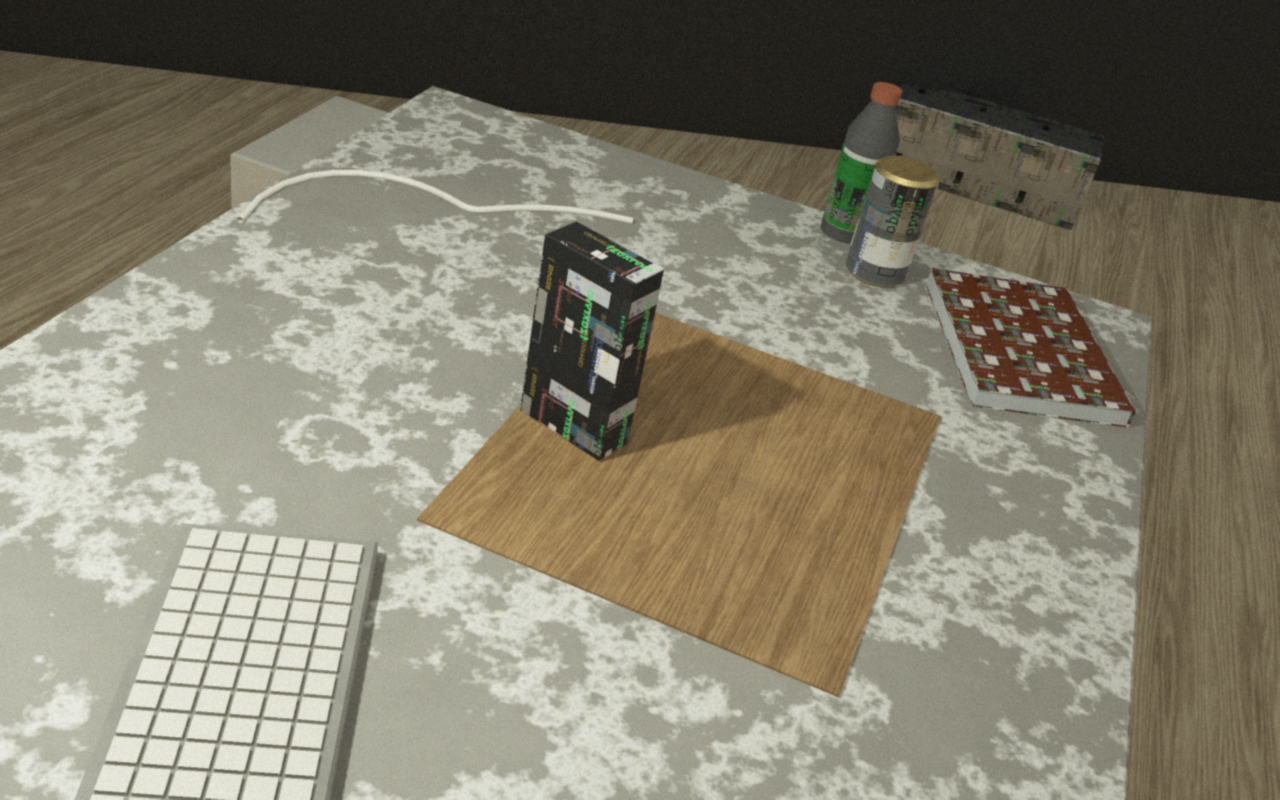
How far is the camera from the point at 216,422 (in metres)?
0.942

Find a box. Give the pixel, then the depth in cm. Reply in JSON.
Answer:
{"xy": [589, 338], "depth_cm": 93.3}

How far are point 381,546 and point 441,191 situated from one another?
531mm

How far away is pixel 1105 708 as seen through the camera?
85.8 centimetres

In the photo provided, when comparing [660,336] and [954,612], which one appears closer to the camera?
[954,612]

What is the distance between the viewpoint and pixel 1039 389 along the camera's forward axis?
3.769ft

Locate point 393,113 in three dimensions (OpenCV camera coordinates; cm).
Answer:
(-28.4, -33.0, 143.9)

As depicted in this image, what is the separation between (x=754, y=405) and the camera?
1079 millimetres

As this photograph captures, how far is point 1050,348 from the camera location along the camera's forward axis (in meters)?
1.215

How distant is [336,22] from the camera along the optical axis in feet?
10.355

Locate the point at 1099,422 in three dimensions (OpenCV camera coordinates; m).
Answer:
(0.425, 0.021, 1.155)

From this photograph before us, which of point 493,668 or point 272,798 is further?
point 493,668

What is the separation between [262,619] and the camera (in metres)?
0.775

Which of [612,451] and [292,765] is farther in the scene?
[612,451]

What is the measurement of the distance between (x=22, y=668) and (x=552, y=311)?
42.9 cm

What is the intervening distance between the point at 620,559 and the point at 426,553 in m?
0.137

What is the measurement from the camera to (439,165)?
1.352 meters

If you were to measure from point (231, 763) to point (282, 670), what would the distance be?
0.230 ft
